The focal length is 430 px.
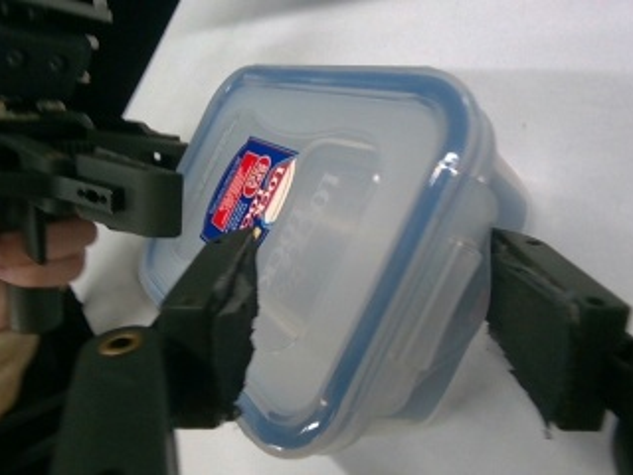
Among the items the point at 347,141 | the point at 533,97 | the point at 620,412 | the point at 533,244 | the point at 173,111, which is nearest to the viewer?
the point at 620,412

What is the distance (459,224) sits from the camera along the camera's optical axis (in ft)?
0.277

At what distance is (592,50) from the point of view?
4.74 inches

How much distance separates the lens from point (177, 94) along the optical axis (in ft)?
1.133

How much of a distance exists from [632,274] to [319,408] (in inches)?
3.11

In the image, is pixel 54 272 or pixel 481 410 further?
pixel 54 272

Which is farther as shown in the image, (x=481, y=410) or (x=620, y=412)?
(x=481, y=410)

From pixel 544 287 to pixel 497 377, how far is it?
5.1 cm

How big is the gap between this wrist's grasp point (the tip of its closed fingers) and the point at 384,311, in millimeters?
29

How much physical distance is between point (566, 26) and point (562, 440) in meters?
0.119

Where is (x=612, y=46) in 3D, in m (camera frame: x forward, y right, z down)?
(0.117, 0.084, -0.054)

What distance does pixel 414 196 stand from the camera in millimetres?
87

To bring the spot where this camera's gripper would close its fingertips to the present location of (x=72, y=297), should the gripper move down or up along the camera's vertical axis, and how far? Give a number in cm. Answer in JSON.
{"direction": "down", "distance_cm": 4.2}

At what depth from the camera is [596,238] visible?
0.105m

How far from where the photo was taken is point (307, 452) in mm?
90

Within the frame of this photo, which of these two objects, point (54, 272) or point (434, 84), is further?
point (54, 272)

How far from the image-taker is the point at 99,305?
1.046 ft

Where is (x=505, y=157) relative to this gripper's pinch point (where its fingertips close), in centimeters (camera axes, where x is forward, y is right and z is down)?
(1.8, 4.4, -3.1)

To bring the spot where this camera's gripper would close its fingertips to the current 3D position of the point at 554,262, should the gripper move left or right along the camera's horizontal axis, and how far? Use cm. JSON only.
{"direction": "right", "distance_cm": 2.9}

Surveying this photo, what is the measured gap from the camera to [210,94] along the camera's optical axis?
0.302 m

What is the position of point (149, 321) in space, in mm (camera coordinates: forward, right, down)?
(259, -99, 50)

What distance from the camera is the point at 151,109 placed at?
0.375m

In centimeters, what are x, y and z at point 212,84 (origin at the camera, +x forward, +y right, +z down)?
(30.4, -7.2, -10.7)

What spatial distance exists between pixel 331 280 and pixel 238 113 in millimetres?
84

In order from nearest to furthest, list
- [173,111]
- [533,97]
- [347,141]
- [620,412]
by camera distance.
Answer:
1. [620,412]
2. [347,141]
3. [533,97]
4. [173,111]

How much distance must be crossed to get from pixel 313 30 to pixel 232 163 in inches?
5.10

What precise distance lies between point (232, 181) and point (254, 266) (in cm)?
4.7
